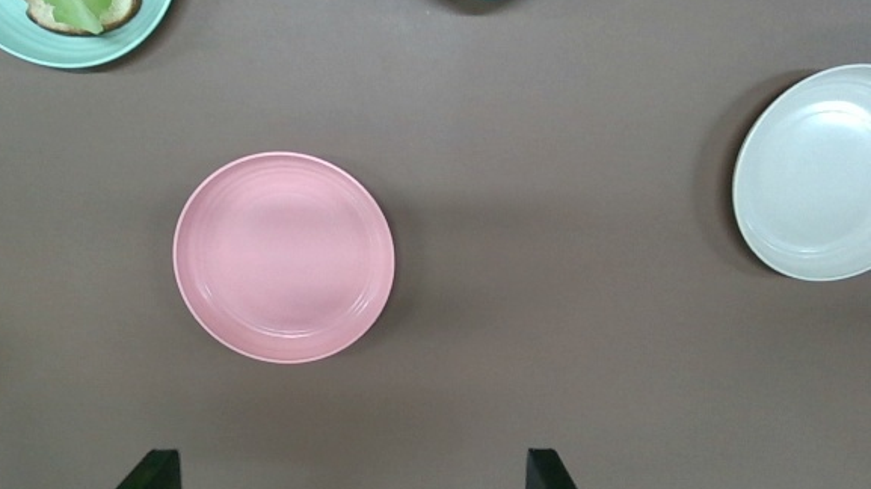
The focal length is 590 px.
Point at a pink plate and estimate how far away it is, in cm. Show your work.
Location: (284, 257)
Edge pixels: (172, 258), (394, 258)
Size in the image = 394 - 172 = 222 px
Actual size ≈ 19.9 cm
Depth = focal length · actual size / size in the image = 590 · 19.9 / 222 = 52.9 cm
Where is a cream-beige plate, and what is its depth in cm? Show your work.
Location: (811, 174)
Edge pixels: (800, 80), (800, 279)
Size in the image = 279 - 80 = 199 px
Actual size ≈ 18.4 cm
Depth = focal length · actual size / size in the image = 590 · 18.4 / 199 = 54.6 cm
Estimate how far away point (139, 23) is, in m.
0.487
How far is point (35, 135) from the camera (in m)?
0.517
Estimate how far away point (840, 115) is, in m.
0.522
